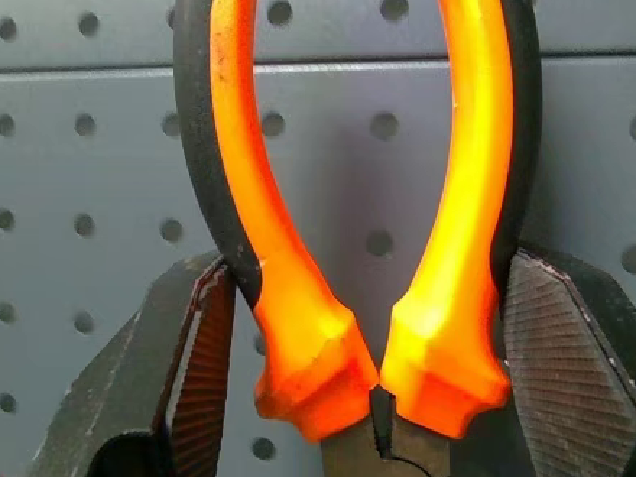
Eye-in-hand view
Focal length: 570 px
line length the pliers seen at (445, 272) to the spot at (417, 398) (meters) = 0.02
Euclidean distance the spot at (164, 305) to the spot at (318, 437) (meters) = 0.03
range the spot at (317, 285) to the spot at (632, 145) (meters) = 0.08
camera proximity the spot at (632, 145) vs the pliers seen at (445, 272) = pliers seen at (445, 272)
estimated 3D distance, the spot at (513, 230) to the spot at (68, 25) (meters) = 0.13
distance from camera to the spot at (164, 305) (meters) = 0.07
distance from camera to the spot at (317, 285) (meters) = 0.09
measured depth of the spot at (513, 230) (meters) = 0.09
